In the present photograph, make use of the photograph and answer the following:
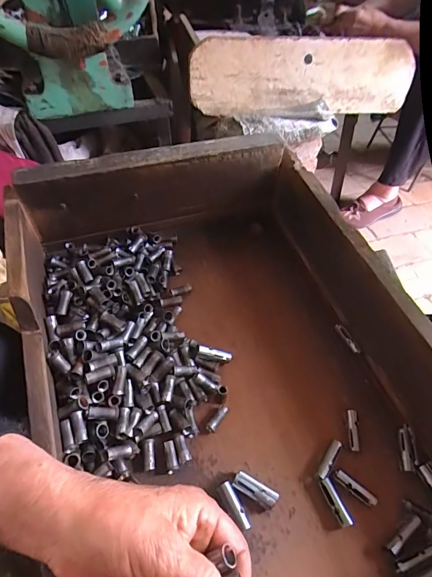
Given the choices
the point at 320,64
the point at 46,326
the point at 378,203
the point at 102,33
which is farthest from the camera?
the point at 378,203

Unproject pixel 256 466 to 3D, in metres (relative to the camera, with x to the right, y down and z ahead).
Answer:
(0.036, 0.157, 0.330)

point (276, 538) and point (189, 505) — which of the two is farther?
point (276, 538)

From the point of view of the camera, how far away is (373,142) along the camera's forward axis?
1.611 metres

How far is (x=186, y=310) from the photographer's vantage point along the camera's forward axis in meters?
0.416

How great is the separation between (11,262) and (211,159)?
234mm

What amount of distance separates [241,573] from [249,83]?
861 mm

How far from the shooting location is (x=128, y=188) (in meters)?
0.413

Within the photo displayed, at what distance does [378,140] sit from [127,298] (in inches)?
64.41

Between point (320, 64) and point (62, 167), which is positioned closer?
point (62, 167)

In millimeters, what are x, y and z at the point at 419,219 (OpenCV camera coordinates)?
(677, -228, 1239)

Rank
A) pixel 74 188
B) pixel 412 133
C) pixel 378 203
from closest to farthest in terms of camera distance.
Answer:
pixel 74 188, pixel 412 133, pixel 378 203

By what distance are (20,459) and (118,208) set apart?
0.285 metres

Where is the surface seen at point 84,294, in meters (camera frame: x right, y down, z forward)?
(-0.133, 0.006, 0.377)

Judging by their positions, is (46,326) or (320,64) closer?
(46,326)

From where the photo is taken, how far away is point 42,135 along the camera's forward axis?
774 millimetres

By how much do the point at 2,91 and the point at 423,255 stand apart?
1.182m

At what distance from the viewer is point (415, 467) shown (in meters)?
0.326

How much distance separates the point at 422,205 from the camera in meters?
1.299

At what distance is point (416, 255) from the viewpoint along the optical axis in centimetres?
113.0

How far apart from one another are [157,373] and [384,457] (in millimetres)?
221

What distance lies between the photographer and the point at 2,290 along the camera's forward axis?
1.521ft

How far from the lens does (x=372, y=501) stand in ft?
1.017
